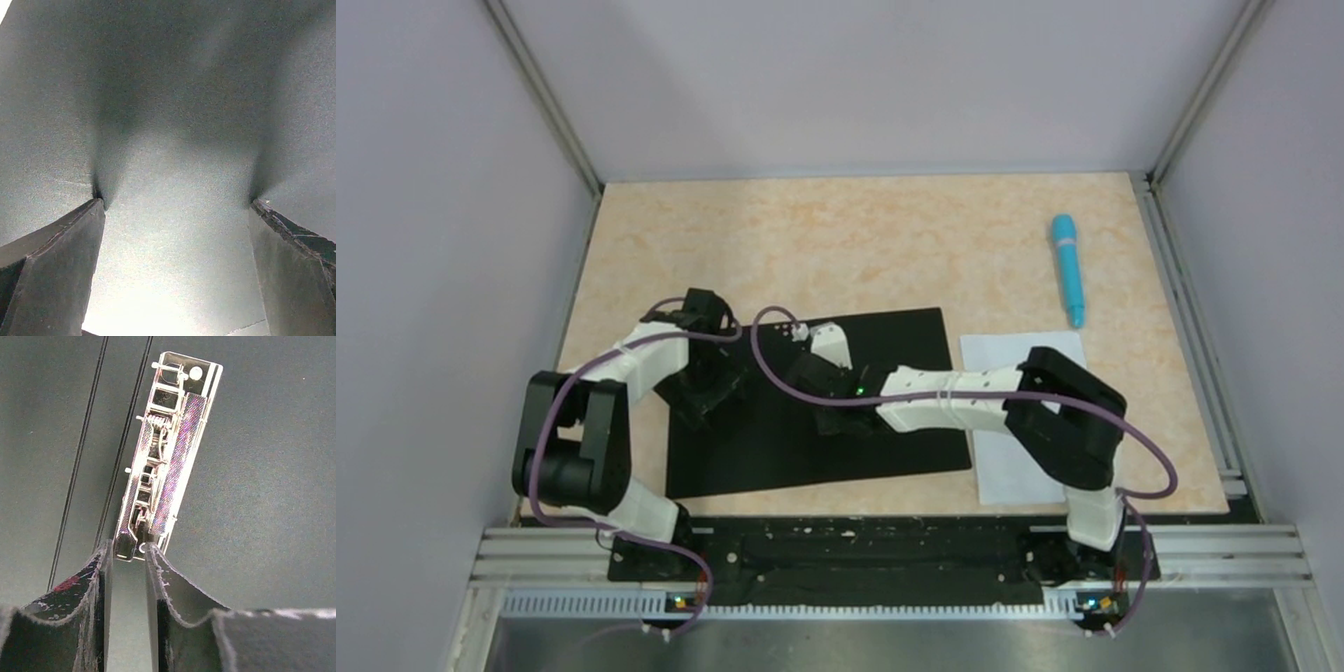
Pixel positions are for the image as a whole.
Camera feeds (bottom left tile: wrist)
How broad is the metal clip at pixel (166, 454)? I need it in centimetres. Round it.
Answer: Approximately 3 centimetres.
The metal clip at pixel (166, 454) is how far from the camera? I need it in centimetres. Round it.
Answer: Approximately 15 centimetres.
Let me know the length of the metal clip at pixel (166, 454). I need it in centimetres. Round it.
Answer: Approximately 10 centimetres.
